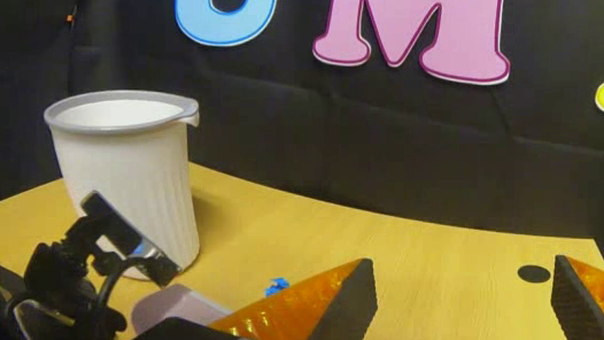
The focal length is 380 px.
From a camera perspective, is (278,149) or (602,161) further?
(278,149)

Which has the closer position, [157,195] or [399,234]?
[157,195]

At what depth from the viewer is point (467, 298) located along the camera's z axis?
1.565ft

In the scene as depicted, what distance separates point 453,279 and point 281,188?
1.403ft

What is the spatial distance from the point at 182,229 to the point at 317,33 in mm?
428

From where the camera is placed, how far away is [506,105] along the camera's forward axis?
0.517 metres

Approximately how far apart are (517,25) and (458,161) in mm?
287

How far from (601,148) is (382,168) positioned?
1.322 feet

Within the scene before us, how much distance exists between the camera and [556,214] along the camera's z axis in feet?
1.848

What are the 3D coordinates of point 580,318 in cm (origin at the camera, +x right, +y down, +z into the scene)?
(8.3, 6.4, 8.9)

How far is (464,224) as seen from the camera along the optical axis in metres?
0.659

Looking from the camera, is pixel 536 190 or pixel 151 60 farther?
pixel 151 60

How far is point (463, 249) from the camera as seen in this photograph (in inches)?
23.26

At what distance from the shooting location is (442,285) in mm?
513

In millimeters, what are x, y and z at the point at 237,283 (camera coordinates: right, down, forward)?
(-110, 187, 525)

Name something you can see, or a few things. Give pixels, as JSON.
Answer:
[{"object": "bin", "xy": [126, 167]}]

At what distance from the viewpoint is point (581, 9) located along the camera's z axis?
39.1 cm

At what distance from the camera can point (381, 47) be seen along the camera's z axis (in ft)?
1.869
